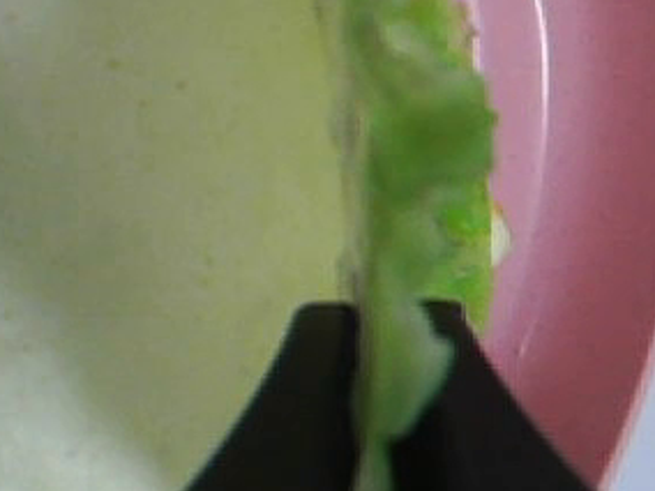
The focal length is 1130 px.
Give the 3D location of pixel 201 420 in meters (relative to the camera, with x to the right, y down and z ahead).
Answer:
(-0.017, 0.023, 0.158)

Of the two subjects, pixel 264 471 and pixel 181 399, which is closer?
pixel 264 471

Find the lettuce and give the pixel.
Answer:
(402, 125)

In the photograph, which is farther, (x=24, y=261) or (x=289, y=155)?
(x=289, y=155)

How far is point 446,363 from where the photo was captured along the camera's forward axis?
10.3cm

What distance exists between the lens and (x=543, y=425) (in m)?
0.214

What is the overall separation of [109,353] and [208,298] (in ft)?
0.049

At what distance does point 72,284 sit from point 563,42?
107mm

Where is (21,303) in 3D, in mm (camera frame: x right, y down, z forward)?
(-37, 7, 141)

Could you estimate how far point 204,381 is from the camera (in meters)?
0.158

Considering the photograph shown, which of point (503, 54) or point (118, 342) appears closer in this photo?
point (118, 342)

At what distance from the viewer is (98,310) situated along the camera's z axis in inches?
5.78

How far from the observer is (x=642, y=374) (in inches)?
8.25

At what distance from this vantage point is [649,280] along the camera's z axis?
21.0 centimetres

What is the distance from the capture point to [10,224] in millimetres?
138

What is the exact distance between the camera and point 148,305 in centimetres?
15.1

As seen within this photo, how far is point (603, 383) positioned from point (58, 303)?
0.109 m

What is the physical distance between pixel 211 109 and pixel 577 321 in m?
0.094
